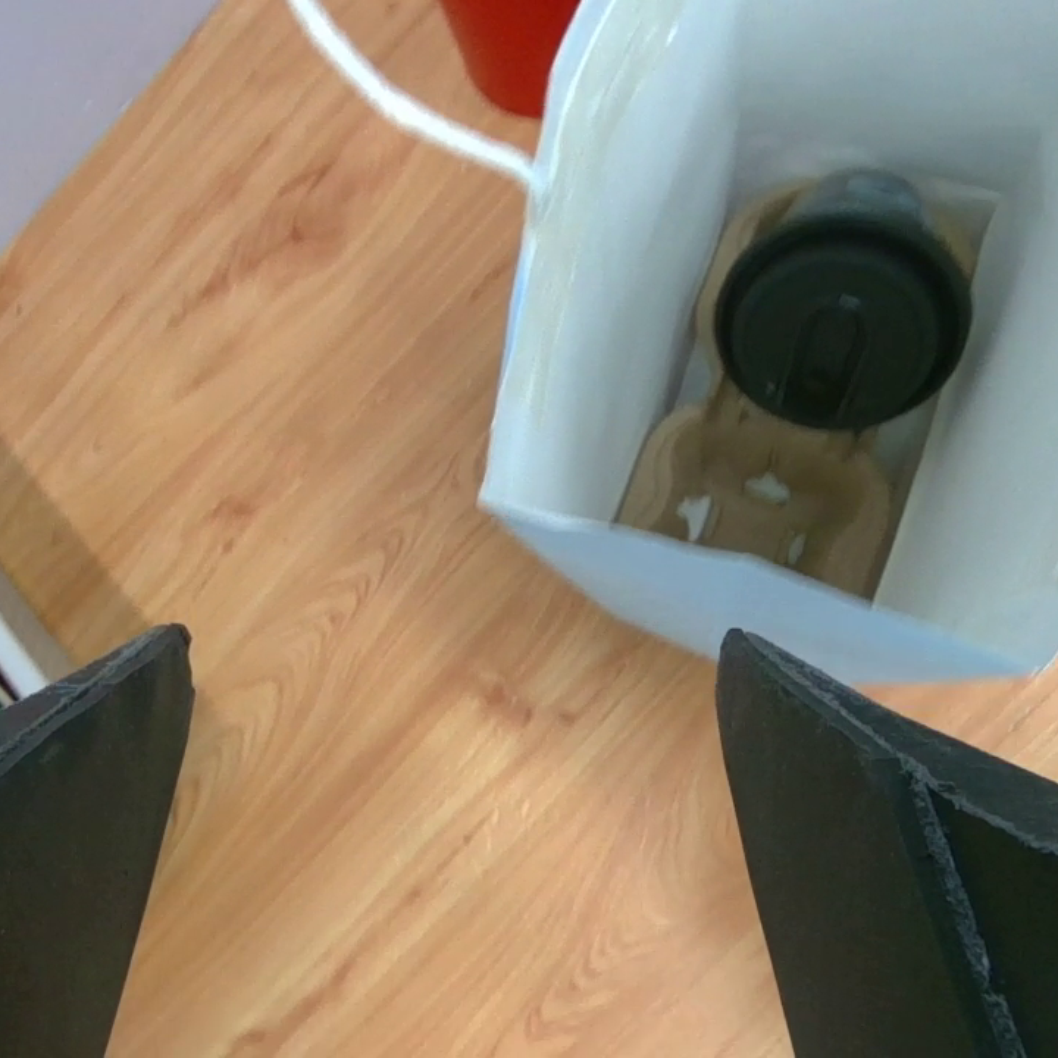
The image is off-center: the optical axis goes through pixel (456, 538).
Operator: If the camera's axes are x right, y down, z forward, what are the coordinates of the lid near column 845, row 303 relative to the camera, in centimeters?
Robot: (13.9, -8.4, 34.0)
